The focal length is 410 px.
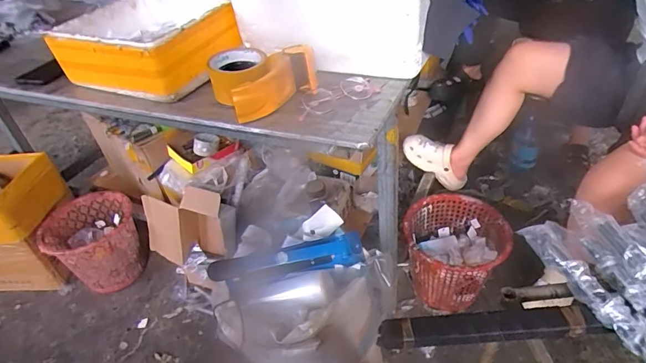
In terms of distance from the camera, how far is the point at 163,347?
1.217m

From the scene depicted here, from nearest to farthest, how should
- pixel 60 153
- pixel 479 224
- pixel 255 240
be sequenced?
pixel 255 240, pixel 479 224, pixel 60 153

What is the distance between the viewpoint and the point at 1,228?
120.6cm

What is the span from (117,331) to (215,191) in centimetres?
53.9

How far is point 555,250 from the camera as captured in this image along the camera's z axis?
0.658 meters

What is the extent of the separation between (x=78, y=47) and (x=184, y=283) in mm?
895

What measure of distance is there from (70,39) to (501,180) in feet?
4.719

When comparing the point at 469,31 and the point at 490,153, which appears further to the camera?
the point at 490,153

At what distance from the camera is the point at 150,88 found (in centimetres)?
67.7

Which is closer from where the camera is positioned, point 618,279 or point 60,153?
point 618,279

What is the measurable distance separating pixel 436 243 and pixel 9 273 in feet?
4.674

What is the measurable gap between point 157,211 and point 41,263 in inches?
19.11

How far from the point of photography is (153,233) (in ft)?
4.411

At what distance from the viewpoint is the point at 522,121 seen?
1.588 m

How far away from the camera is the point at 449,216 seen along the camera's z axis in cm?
121.8

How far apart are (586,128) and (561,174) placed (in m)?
0.272

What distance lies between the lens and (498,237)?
113.9cm

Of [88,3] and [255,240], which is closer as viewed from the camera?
[255,240]

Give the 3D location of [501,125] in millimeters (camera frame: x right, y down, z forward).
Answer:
(535, -169, 1220)

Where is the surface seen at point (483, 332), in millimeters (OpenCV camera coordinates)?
(238, 224, 602)

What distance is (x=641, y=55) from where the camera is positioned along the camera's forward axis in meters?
0.988

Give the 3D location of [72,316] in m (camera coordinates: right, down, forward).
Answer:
(-0.822, 0.444, 1.336)

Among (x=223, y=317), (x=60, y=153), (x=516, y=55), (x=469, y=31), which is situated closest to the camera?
(x=469, y=31)
